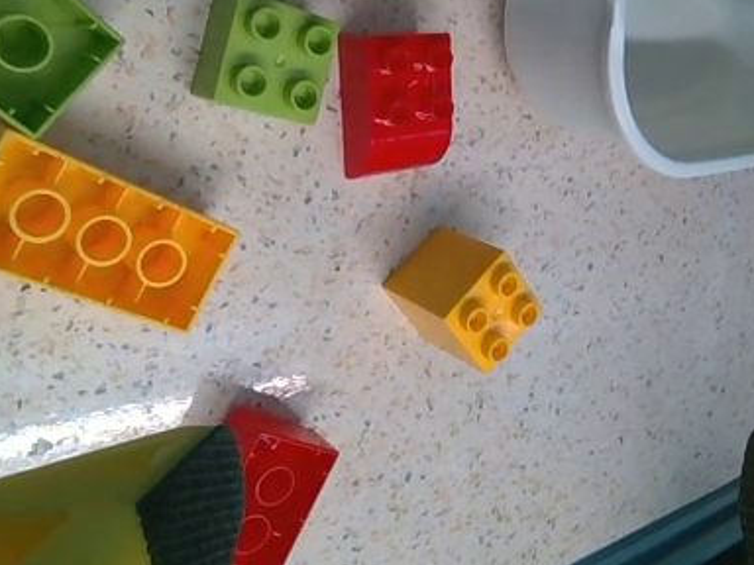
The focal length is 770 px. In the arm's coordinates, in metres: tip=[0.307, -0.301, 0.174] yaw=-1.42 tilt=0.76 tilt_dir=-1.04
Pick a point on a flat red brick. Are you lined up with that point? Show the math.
Flat red brick: pixel (269, 513)
Spot straight below the gripper: (139, 233)
Gap right in the image ~ 0.029 m
Gap up in the image ~ -0.096 m
Image right, in the arm's axes = (cos(yaw), sin(yaw)) = (cos(-1.42), sin(-1.42)) = (0.150, -0.989)
Image up, in the arm's axes = (-sin(yaw), cos(yaw)) = (0.989, 0.150)
Move = gap right * image right + gap up * image up = 0.029 * (0.150, -0.989) + (-0.096) * (0.989, 0.150) = (-0.091, -0.043) m
Goal = tip + move = (0.307, -0.301) + (-0.091, -0.043) = (0.216, -0.344) m
Distance to move = sqrt((-0.091)**2 + (-0.043)**2) = 0.101 m
Lined up (within 0.02 m)? 0.101 >= 0.02, so no
